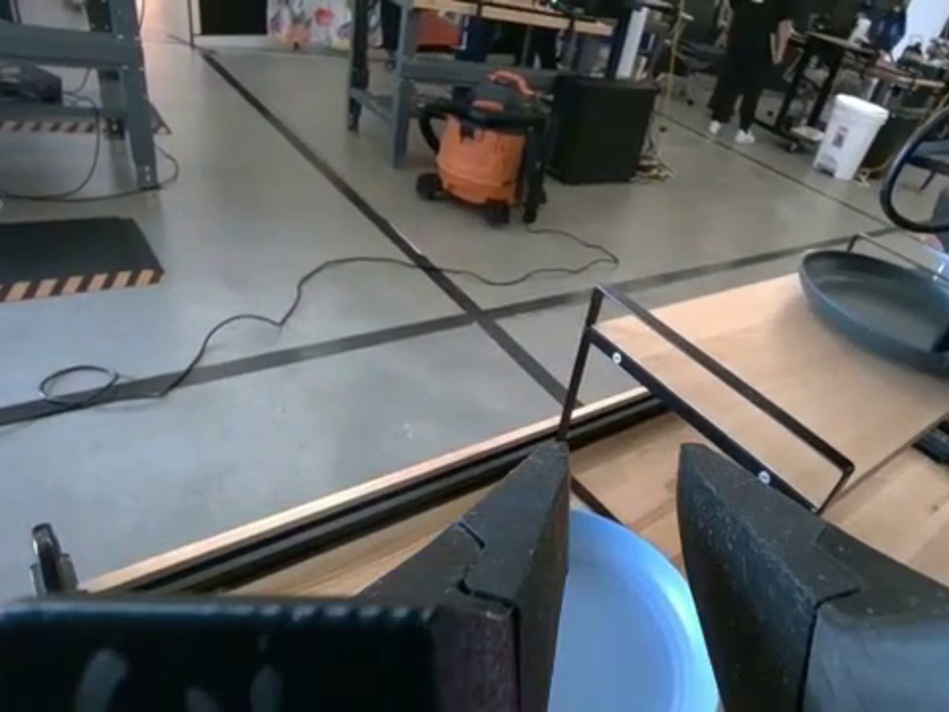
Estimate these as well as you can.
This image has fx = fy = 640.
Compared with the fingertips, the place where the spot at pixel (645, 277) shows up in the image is higher.
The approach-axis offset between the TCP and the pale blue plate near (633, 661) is 222 mm.
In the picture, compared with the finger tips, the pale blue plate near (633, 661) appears lower.
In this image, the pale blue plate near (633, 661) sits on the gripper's right.
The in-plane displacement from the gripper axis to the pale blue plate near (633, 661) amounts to 27 mm to the right and 264 mm down.
